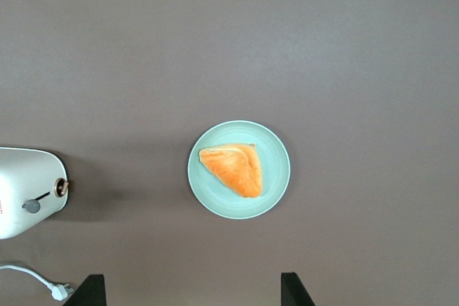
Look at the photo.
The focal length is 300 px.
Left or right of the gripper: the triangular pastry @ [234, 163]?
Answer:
right
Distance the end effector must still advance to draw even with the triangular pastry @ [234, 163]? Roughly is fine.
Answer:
approx. 41 centimeters
